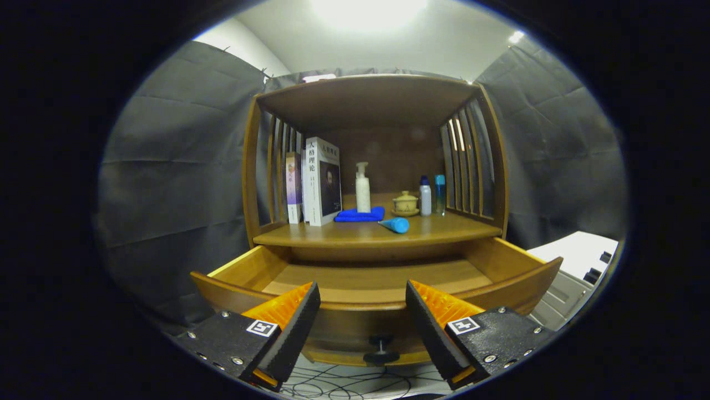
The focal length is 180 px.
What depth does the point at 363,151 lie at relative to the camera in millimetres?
651

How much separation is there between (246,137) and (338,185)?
347 mm

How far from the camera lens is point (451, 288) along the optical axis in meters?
0.285

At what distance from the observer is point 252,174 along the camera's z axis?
1.094 feet

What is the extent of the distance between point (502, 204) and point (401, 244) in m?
0.233

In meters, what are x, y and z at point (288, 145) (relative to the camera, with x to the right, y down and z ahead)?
(-0.223, -0.222, 0.507)

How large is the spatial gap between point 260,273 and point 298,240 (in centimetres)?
12.1

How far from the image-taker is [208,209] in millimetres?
662

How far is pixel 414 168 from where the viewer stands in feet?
2.104

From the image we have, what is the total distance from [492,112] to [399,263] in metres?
0.470

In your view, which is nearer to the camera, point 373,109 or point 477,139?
point 477,139

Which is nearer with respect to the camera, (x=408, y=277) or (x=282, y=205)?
(x=408, y=277)

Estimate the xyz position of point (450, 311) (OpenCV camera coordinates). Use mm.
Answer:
(57, 75, 85)

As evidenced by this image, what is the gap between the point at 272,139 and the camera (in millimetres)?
409

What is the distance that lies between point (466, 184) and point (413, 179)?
21.7 cm

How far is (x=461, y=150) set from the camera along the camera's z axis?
1.497ft

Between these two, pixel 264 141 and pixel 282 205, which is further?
pixel 264 141

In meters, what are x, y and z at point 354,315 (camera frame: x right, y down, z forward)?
(-0.005, 0.114, 0.139)

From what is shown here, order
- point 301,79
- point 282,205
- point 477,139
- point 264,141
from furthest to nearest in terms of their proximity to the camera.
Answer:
point 301,79 > point 264,141 > point 282,205 > point 477,139

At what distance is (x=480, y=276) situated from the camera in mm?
302

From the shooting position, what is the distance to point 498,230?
288 millimetres

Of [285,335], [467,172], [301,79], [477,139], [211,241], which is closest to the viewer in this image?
[285,335]

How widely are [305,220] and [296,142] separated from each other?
0.314 metres
